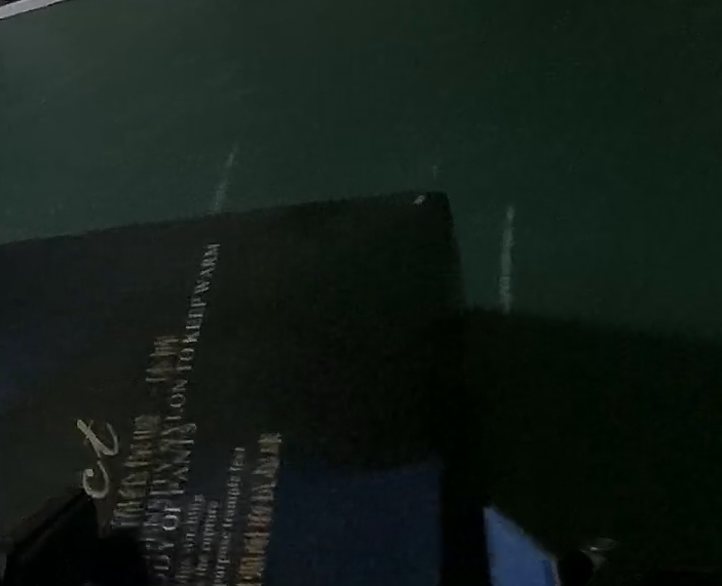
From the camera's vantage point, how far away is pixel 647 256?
22.7cm

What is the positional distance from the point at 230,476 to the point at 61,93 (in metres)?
0.30

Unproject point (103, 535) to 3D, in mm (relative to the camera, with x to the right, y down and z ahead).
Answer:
(-46, 44, 129)

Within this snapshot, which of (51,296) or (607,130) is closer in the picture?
(51,296)

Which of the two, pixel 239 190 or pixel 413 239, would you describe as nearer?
pixel 413 239

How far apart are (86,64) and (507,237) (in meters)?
0.26

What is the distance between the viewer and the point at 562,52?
0.31 metres

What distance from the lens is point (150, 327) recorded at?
164 mm

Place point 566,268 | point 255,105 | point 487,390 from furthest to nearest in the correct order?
point 255,105
point 566,268
point 487,390

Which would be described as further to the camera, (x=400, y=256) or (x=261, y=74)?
(x=261, y=74)

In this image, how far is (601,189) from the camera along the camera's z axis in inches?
9.83

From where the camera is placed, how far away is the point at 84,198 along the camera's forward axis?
0.30m

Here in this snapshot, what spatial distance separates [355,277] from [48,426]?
7.2cm

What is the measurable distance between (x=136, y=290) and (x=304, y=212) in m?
0.04

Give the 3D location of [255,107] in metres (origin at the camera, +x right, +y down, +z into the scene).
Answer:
(-0.044, -0.080, 0.321)

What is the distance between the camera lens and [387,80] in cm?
31.4

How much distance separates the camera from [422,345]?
14.7 cm

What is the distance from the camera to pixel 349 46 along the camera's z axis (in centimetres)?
33.9

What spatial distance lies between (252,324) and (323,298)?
0.052 ft

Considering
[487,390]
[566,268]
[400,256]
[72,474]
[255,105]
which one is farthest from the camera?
[255,105]

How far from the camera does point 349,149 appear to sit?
28.8cm

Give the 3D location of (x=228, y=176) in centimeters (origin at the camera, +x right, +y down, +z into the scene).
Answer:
(-5.1, -4.6, 29.3)

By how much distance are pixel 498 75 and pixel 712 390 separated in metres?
0.16
